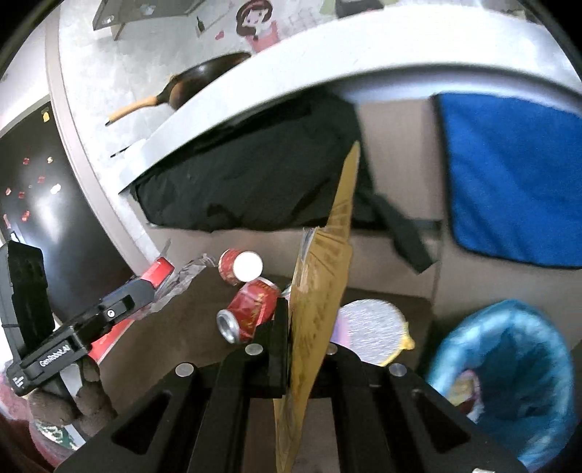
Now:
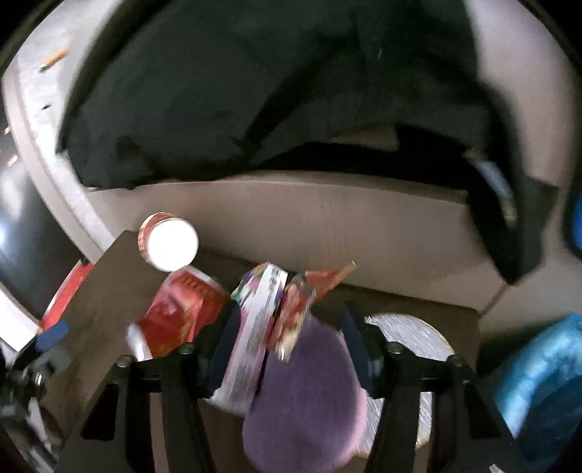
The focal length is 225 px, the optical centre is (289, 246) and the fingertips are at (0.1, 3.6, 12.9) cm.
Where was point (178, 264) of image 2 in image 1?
[251, 277]
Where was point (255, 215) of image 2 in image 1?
[293, 249]
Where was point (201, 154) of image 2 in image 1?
[268, 218]
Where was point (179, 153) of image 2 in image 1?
[255, 217]
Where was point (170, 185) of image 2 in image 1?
[241, 232]
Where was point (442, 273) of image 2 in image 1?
[392, 276]
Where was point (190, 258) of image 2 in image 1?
[258, 274]
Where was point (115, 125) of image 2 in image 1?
[208, 195]
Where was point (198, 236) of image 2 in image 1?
[262, 261]
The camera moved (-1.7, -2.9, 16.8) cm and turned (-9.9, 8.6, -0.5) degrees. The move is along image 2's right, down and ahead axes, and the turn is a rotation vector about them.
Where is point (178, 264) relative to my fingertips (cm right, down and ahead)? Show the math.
Same point in image 1: (251, 277)
Lens distortion: too large to triangulate
Estimated depth ≈ 19.2 cm
Right of the camera ≈ -10.4 cm
Down from the camera ≈ 1.7 cm
Offset = (right, down, depth) - fingertips = (-10.4, 1.7, 19.2) - (0.1, 3.6, 12.9) = (-10.5, -1.9, 6.3) cm
Between the fingers? no
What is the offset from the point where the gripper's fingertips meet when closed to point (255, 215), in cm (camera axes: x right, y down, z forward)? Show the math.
Same point in image 1: (293, 249)
Lens distortion: small
With the camera's turn undone = (293, 249) rotated by (9.9, -8.6, 0.5) degrees = (259, 209)
Shift in y = 209 - 215 = -6 px, too small to triangulate
Estimated depth ≈ 18.6 cm
Right of the camera = (x - centre x) * depth / focal length = (255 - 289) * 18.6 / 225 = -2.8 cm
Down from the camera = (y - centre y) * depth / focal length = (215 - 246) * 18.6 / 225 = -2.6 cm
Offset = (right, down, depth) - fingertips = (-2.8, -2.6, 18.6) - (0.1, 3.6, 12.9) = (-2.9, -6.2, 5.7) cm
Between the fingers? no
